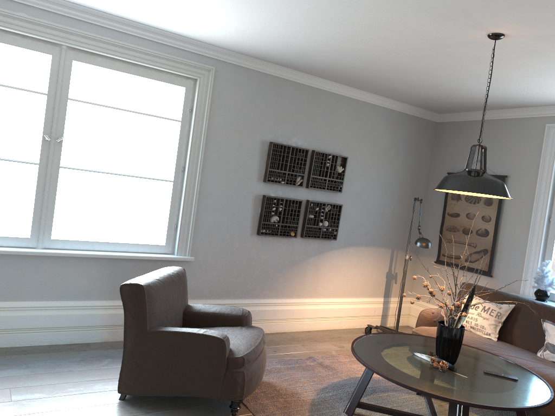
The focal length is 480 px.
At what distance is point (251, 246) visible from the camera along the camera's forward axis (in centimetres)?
491

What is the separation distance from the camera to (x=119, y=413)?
9.82 ft

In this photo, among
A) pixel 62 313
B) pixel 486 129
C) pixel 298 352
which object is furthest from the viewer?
pixel 486 129

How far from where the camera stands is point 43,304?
391cm

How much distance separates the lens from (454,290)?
5734 mm

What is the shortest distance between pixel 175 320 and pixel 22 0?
2.67m

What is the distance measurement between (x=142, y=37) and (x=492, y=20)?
2754 mm

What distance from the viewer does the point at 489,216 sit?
540 cm

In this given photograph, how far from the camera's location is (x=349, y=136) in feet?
17.9

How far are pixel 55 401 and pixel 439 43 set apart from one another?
3.58 meters

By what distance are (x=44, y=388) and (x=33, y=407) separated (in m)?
0.27

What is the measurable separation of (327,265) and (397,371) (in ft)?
8.16

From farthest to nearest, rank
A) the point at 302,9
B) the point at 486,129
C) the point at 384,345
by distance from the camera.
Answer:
1. the point at 486,129
2. the point at 384,345
3. the point at 302,9

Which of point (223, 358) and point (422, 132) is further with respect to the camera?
point (422, 132)

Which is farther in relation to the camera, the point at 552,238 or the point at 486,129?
the point at 486,129

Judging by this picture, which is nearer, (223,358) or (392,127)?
(223,358)

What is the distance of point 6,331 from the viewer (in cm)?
377

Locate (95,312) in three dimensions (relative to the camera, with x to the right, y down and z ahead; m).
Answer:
(-1.56, 0.92, 4.12)

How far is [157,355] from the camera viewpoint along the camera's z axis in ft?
10.1

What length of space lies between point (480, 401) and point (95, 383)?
2.51m

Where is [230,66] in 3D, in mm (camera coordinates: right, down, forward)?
(-447, -1322, 4585)

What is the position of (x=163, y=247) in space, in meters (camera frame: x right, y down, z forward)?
(-1.06, 0.39, 4.45)

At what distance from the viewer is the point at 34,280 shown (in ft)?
12.7
